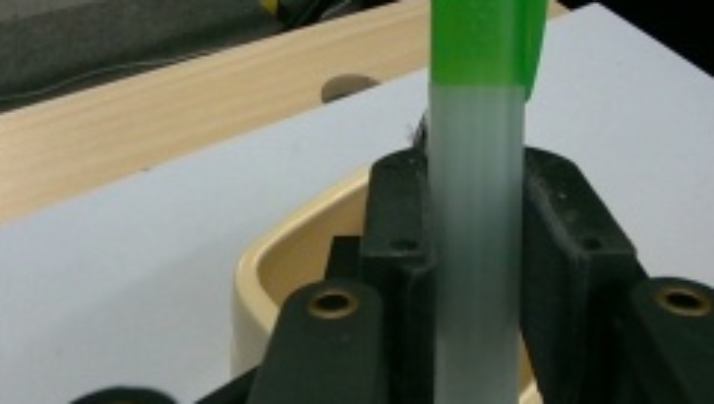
Operator: Distance of the point at (92, 334) from camera < 0.2 meters?
Robot: no
Operator: Distance of the point at (172, 207) from camera < 0.6 meters?
Robot: yes
Operator: Distance of the point at (414, 10) from camera < 0.4 meters?
Robot: no
Operator: Distance of the point at (213, 98) from camera < 0.6 meters?
Robot: yes
